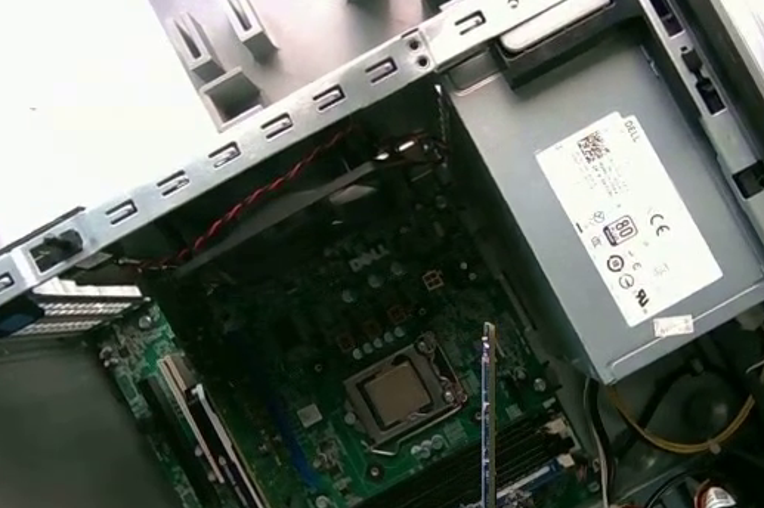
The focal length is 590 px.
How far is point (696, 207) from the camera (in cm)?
22.9
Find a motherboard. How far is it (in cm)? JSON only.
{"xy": [302, 392], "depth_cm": 37.2}
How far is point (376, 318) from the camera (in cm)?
37.1
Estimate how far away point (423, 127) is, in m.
0.297
